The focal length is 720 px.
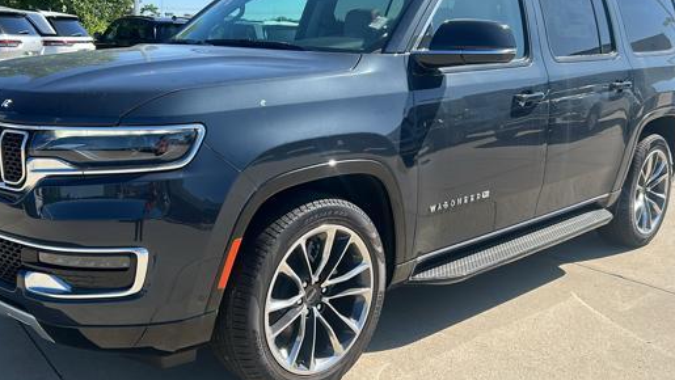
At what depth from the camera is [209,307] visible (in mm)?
2658

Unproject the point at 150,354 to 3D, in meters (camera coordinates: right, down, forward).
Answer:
(-0.70, 0.61, 2.65)

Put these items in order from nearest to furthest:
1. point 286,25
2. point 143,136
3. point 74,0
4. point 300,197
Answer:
point 143,136 < point 300,197 < point 286,25 < point 74,0

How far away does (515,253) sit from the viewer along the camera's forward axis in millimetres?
3957

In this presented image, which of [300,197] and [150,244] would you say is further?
[300,197]

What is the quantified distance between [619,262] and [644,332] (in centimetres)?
130

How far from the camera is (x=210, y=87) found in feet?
8.56

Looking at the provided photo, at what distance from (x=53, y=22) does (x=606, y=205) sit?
12073 millimetres

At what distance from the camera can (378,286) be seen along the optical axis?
3293 millimetres

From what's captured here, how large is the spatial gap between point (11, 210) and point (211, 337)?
2.96 ft

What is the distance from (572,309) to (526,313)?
30 cm

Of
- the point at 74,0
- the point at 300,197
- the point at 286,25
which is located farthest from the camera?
the point at 74,0

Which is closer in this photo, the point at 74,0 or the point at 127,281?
the point at 127,281

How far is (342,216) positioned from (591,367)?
1519 millimetres

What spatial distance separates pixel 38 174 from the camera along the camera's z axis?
2409mm

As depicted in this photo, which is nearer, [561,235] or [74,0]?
[561,235]

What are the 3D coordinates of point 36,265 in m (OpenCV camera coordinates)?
(-1.07, 0.27, 2.49)

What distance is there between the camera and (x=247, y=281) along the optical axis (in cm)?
274

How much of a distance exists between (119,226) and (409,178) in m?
1.37

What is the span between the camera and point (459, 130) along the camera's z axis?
11.3 ft

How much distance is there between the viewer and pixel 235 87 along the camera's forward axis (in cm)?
267

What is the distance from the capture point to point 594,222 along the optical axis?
15.3ft

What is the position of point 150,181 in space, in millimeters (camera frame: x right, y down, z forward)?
(-637, -29, 2409)
